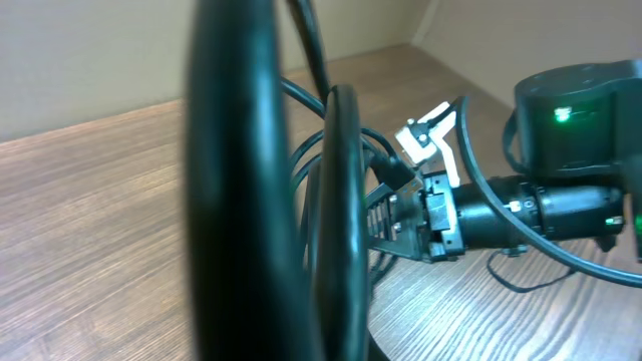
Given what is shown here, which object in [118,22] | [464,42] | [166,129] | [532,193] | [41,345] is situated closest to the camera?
[532,193]

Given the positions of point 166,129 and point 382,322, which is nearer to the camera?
point 382,322

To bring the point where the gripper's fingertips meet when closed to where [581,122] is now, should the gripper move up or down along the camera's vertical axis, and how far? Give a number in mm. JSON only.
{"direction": "up", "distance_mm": 70}

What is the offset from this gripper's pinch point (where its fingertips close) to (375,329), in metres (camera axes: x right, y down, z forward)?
(0.062, 0.134, 0.270)

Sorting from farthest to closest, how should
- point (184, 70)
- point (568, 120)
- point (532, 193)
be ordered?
1. point (184, 70)
2. point (532, 193)
3. point (568, 120)

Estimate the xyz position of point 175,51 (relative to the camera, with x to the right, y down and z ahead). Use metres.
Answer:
(-0.227, -0.201, 0.499)

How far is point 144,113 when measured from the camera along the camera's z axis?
509 mm

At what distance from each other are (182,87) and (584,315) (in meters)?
0.699

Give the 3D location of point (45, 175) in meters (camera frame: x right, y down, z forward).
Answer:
(-0.344, -0.007, 0.401)

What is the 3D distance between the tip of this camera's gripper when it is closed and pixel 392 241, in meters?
0.152

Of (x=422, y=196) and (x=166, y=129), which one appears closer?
(x=422, y=196)

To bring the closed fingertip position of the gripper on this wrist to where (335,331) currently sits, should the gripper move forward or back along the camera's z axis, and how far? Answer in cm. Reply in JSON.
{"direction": "back", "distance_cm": 3.3}

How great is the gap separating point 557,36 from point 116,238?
894mm

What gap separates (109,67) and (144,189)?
0.185 m

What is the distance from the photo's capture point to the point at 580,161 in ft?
0.686

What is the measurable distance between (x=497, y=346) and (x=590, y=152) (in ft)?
0.928

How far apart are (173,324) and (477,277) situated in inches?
15.06

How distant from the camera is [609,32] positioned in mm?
632

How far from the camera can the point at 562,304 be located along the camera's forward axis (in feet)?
1.461

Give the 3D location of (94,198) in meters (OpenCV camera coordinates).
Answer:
(-0.279, 0.021, 0.396)

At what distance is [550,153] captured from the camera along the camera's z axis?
21.4cm

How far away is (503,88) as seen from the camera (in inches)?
31.92

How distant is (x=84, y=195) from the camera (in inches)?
15.61

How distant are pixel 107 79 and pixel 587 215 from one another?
0.571 meters

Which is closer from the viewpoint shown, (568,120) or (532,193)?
(568,120)

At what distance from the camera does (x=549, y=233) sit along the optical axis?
9.13 inches

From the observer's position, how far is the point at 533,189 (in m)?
0.236
